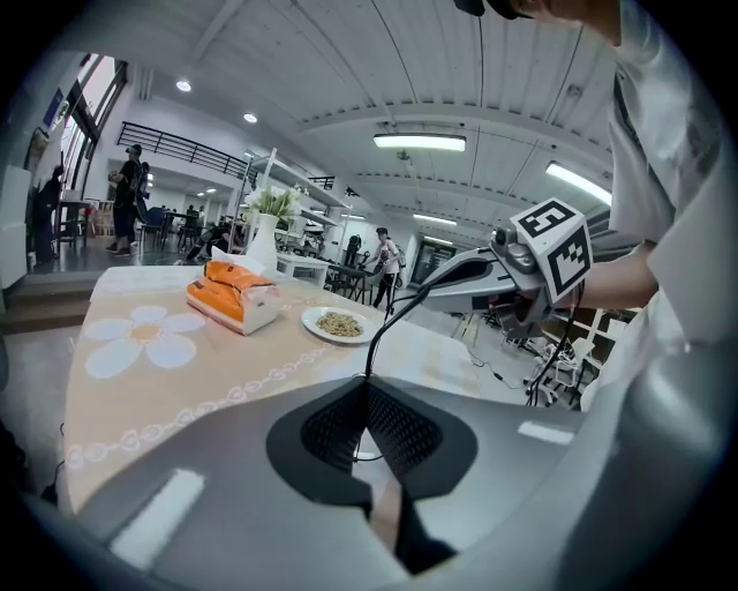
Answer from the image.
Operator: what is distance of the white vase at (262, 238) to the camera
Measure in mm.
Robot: 455 millimeters
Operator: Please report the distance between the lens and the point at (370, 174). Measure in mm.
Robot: 3600 millimeters
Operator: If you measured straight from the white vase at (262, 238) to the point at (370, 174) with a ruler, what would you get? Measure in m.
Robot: 4.082 meters
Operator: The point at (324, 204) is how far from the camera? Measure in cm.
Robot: 342.3 centimeters
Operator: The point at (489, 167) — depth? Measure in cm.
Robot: 208.2 centimeters
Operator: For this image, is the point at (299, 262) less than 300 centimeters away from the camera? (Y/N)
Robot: Y
